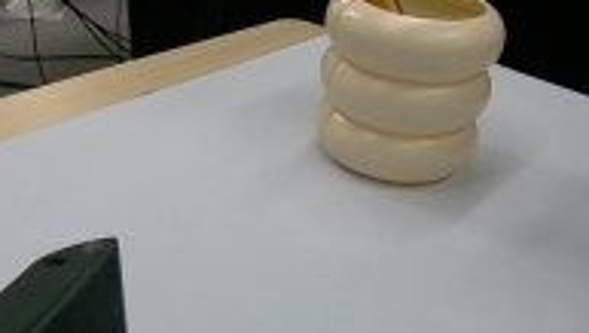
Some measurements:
[request] what's the real distance point x=25, y=68 to point x=148, y=285
Give it in m.
[reply] approximately 2.064 m
[request] Which would the camera see as farther away: the holder at x=413, y=80 or point x=276, y=310?
[reply] the holder at x=413, y=80
[request] Is point x=96, y=236 nearer to the point the photo was taken from than point x=25, y=68?
[reply] yes
